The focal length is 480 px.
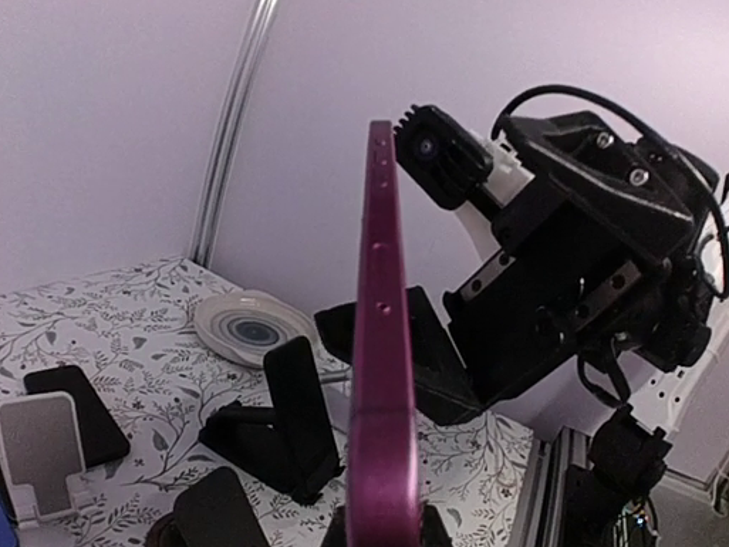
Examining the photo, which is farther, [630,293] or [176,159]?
[176,159]

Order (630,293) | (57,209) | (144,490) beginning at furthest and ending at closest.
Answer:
(57,209)
(144,490)
(630,293)

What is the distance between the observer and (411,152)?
245 millimetres

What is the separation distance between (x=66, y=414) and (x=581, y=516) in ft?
1.758

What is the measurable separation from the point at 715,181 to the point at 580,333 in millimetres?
128

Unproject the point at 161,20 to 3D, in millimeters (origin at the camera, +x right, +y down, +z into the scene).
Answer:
(-312, -383, 626)

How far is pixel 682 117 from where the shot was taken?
0.547 metres

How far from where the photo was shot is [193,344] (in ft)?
2.055

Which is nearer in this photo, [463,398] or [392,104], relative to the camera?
[463,398]

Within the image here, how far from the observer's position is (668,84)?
1.800ft

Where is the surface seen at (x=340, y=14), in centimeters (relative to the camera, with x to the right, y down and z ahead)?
(-4.4, -43.6, 74.0)

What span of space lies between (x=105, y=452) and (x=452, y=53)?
685 millimetres

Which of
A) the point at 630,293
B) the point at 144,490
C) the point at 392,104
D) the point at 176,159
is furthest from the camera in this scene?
the point at 176,159

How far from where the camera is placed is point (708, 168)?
0.712 feet

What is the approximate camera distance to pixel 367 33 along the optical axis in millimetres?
725

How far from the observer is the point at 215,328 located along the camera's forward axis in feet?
2.163

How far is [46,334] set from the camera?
20.45 inches

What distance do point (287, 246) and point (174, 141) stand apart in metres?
0.273

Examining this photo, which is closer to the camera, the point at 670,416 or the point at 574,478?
the point at 670,416

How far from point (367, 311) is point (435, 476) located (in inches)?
19.74

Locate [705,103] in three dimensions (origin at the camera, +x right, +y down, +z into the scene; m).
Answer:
(0.471, -0.240, 0.529)

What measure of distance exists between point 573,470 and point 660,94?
536mm

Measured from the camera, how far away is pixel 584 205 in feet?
0.442
